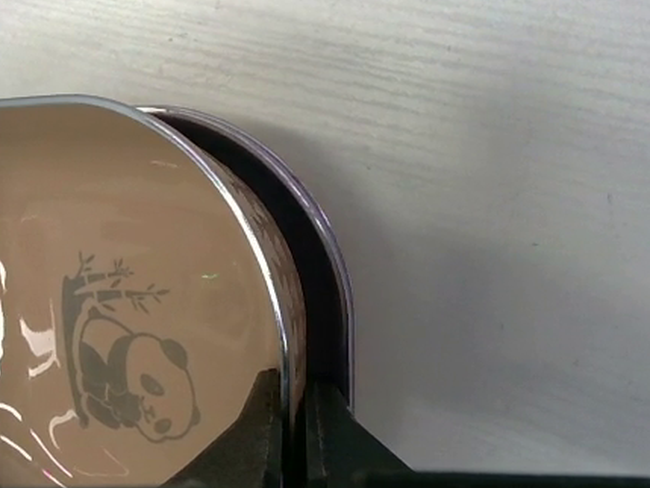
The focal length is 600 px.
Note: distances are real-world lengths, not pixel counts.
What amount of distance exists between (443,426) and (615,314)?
0.190 ft

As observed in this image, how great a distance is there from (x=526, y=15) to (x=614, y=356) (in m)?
0.091

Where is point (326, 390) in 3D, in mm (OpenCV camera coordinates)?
(0, 31, 125)

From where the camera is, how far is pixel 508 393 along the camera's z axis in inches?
6.71

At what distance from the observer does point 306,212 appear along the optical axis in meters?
0.165

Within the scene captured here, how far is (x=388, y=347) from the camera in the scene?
0.580 ft

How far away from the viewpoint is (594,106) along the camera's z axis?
0.500 feet

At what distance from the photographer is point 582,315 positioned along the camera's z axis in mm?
162

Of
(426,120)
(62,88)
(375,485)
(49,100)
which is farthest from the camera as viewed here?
(62,88)

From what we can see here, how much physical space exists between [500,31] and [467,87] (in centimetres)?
1.5

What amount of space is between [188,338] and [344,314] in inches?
1.76

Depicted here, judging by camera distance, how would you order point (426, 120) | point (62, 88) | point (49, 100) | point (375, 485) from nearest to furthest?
point (375, 485) < point (49, 100) < point (426, 120) < point (62, 88)

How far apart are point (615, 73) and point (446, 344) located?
82 mm

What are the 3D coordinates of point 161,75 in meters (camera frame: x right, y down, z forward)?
(-0.049, -0.050, 0.179)

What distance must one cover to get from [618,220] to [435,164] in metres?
0.049

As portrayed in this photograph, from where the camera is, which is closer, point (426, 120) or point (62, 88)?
point (426, 120)

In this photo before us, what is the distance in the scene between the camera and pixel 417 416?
0.178 metres

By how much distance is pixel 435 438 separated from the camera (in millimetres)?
178

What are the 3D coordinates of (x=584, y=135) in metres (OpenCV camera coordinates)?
(0.065, -0.027, 0.154)

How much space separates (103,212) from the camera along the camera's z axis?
0.165 meters

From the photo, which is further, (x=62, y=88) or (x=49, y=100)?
(x=62, y=88)

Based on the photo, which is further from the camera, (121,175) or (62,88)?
(62,88)

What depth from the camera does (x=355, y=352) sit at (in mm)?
179
